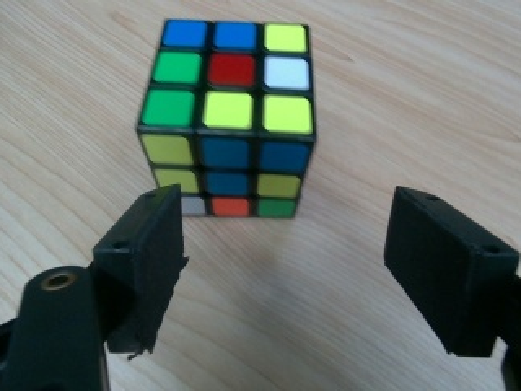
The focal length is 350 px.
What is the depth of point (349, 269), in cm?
14.4
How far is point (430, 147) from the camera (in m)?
0.176
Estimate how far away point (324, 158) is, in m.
0.171
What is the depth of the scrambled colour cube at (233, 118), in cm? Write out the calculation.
Actual size ≈ 5.1 cm
Endpoints: (141, 115), (315, 121)
Apparent size = sqrt((315 - 141)^2 + (121 - 115)^2) = 174 px
Distance from the camera = focal length * actual size / apparent size = 350 * 5.1 / 174 = 10.3 cm
